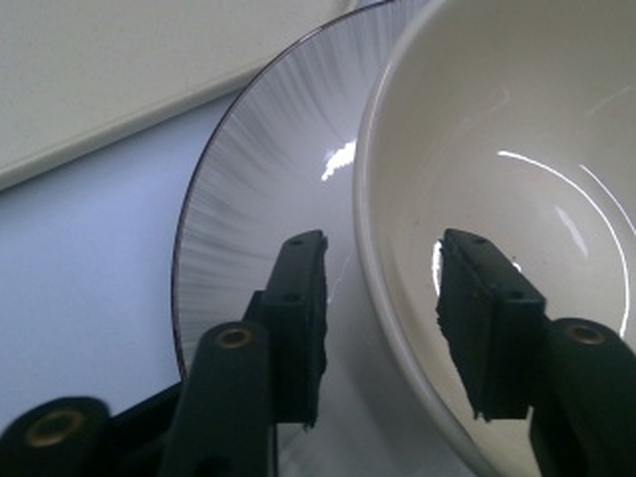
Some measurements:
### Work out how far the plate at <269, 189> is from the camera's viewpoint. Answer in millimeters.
130 millimeters

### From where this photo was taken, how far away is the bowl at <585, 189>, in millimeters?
143 millimeters

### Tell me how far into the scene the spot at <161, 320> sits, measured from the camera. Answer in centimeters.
13.4 centimeters

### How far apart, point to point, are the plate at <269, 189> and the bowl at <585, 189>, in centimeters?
10.8 centimeters

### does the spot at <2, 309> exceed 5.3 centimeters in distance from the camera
yes

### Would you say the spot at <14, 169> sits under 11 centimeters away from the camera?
no

